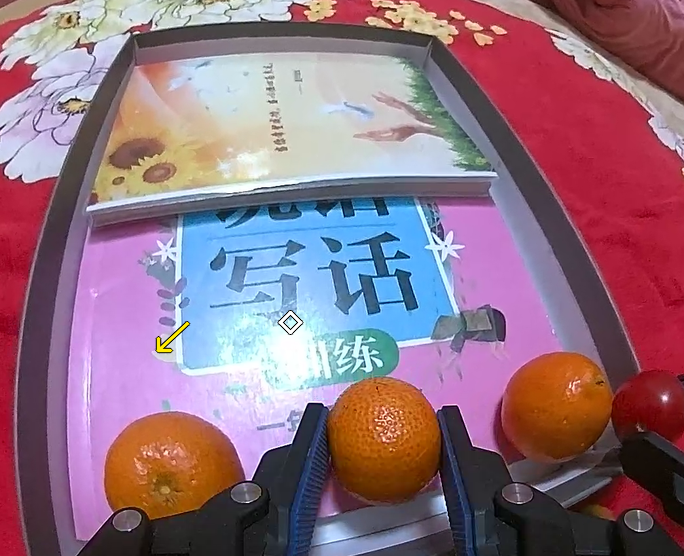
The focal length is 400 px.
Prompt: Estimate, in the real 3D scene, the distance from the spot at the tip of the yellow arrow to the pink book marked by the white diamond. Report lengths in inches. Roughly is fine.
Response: 2

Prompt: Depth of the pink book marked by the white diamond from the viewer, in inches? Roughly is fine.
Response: 6

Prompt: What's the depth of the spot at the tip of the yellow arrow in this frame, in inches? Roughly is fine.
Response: 5

